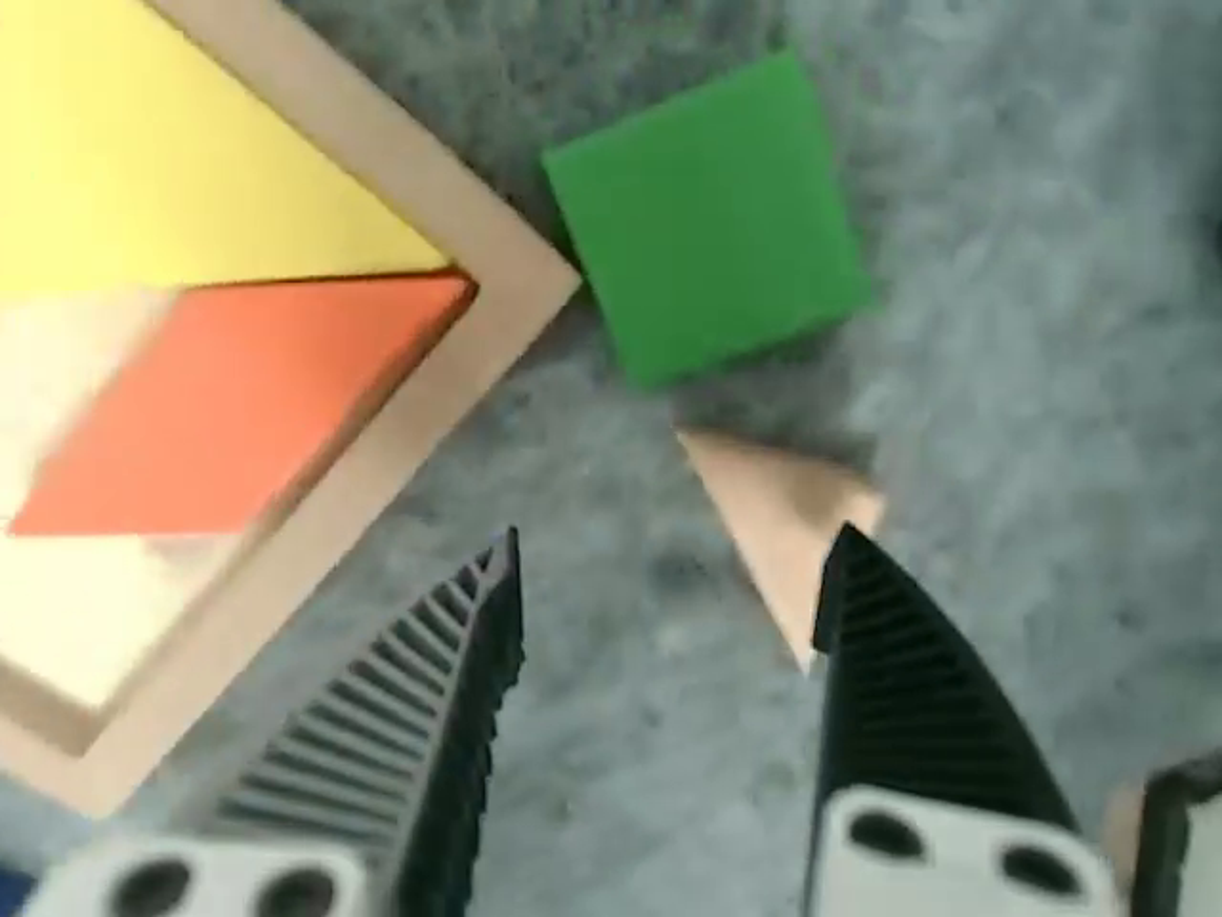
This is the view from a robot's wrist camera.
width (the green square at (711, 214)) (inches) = 1.4
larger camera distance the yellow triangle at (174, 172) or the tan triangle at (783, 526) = tan triangle
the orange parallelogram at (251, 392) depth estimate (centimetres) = 11.8
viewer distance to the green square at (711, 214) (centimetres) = 11.3
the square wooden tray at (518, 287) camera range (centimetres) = 11.5
